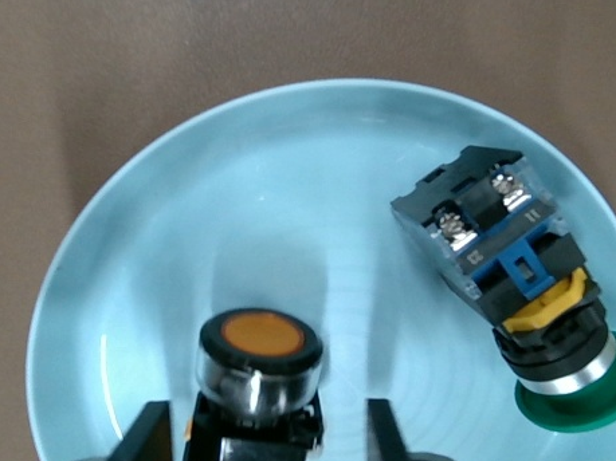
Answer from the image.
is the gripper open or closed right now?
it looks open, with a gap between its two dark fingers.
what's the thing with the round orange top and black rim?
it looks like a push button switch with a silver collar.
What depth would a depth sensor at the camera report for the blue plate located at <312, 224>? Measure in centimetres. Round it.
That's 16 cm.
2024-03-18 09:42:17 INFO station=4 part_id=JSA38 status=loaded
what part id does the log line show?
JSA38
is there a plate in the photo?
yes, there's a plate in view.
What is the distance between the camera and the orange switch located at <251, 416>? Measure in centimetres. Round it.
14 cm or so.
